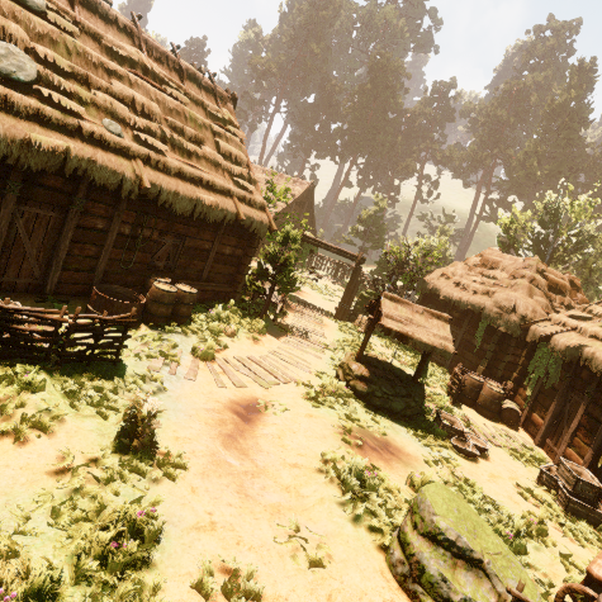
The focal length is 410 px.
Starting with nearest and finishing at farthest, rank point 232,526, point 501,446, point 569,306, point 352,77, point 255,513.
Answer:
1. point 232,526
2. point 255,513
3. point 501,446
4. point 569,306
5. point 352,77

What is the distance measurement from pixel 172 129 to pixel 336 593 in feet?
40.3

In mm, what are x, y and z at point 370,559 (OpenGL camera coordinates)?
(949, -3487, -5824)

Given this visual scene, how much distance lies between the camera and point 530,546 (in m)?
7.77

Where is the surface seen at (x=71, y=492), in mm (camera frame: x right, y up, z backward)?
(-2696, -2222, -4956)

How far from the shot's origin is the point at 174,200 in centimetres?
1139

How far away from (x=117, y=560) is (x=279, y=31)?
278 feet

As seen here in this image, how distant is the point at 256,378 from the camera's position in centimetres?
1025

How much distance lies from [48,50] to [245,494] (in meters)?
10.4

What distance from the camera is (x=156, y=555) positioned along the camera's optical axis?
4.74 metres

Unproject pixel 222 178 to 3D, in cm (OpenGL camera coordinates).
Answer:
(-275, 434, -1388)

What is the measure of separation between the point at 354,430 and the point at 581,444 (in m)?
7.19

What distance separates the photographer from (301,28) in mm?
59189

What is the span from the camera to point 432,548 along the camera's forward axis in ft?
18.1

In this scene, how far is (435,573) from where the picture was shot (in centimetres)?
536

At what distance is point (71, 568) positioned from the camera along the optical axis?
4.02 m

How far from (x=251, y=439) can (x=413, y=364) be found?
11101 mm

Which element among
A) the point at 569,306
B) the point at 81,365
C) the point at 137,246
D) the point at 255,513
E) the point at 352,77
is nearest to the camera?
the point at 255,513

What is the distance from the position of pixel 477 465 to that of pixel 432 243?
34.4 meters

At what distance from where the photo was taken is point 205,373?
374 inches

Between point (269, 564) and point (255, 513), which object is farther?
point (255, 513)

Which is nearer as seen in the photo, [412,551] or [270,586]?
[270,586]

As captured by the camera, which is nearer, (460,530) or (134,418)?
(460,530)
